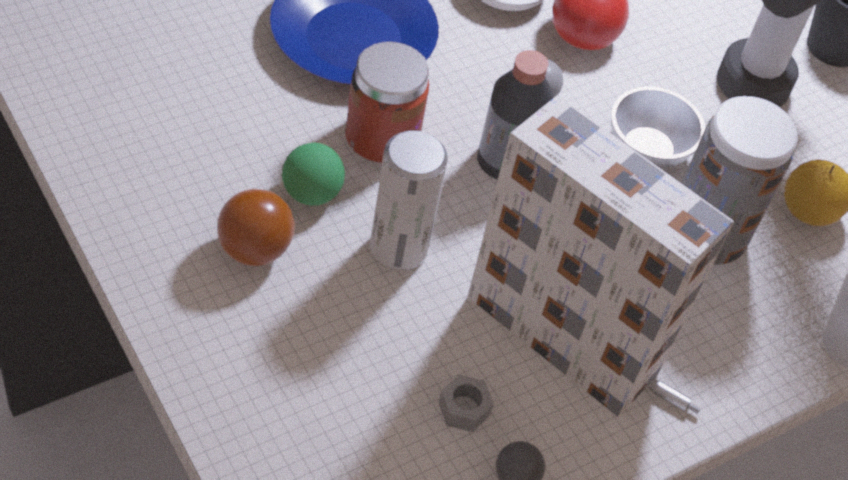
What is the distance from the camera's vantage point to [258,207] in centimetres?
117.5

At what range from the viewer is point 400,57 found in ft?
4.13

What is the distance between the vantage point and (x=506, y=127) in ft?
4.13

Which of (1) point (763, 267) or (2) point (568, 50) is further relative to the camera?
(2) point (568, 50)

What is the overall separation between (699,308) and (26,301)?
3.480 ft

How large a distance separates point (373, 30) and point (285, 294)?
1.101 ft

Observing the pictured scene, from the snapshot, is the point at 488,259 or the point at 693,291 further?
the point at 488,259

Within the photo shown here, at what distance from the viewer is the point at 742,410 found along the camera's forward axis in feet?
3.91

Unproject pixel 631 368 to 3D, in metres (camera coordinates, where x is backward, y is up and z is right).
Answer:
(-1.119, -0.103, 0.167)

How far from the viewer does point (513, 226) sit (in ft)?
3.67

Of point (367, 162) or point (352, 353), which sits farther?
point (367, 162)

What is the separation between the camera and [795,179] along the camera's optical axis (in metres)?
1.30

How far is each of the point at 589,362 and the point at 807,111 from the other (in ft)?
1.43

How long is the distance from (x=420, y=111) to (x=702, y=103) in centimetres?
32.0

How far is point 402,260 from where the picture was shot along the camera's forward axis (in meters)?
1.22

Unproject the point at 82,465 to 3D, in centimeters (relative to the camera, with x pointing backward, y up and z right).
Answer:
(-211.9, -34.3, -51.9)

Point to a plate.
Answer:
(349,30)

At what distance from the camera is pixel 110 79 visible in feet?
4.36

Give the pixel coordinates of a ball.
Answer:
(520, 462)
